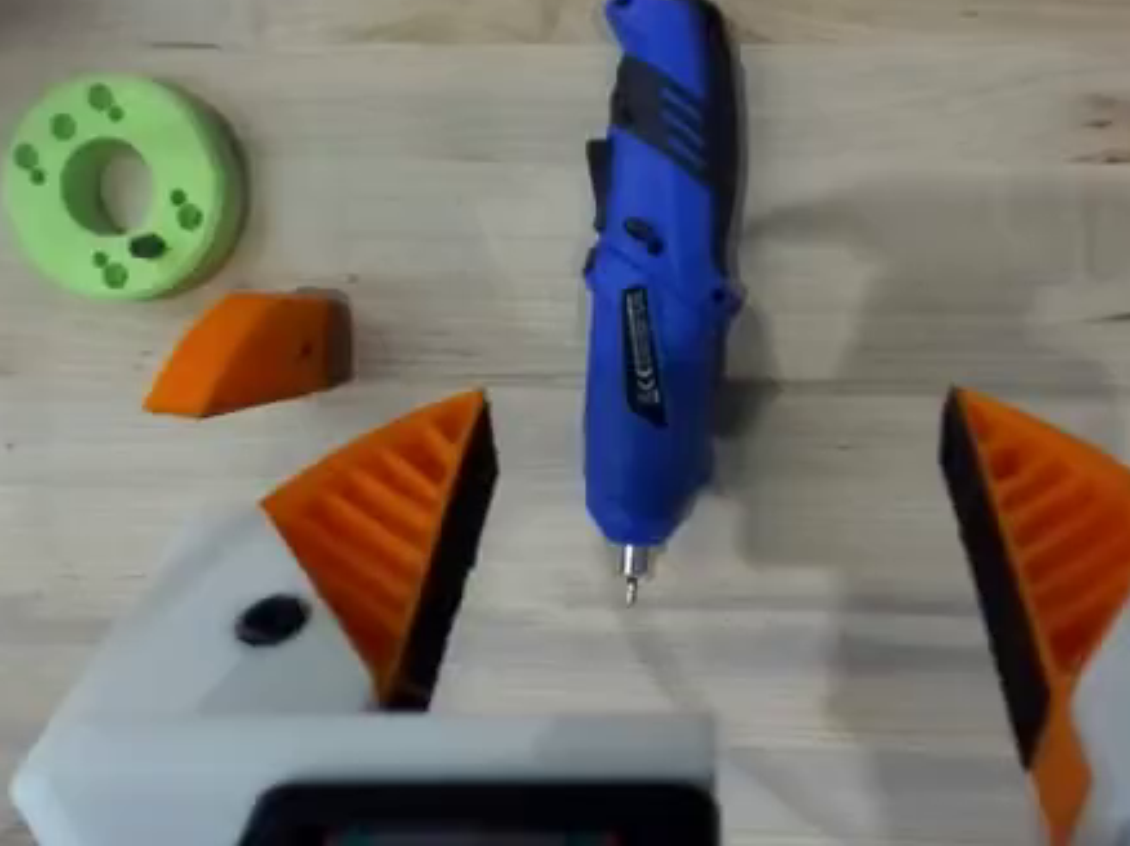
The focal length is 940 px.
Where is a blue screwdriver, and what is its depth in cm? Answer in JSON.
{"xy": [664, 254], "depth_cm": 33.5}
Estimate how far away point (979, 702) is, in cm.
38.1
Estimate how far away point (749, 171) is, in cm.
37.1
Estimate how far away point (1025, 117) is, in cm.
36.3
